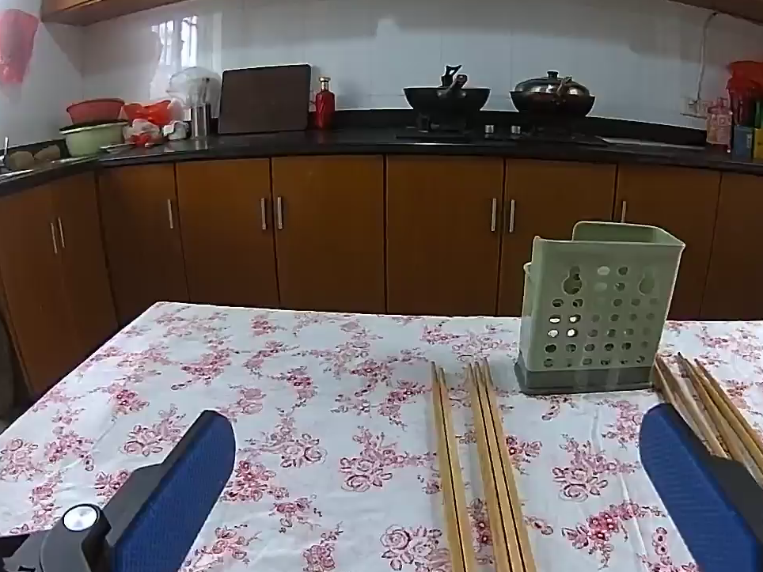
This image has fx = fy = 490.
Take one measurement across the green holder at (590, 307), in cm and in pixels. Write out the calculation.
True size ≈ 15.3 cm
Edge pixels: (592, 392), (608, 222)
Size in the image = √((608 - 592)² + (392 - 222)²) = 171 px
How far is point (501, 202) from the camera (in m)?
1.52
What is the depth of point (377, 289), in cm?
161.5
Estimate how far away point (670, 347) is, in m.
0.49
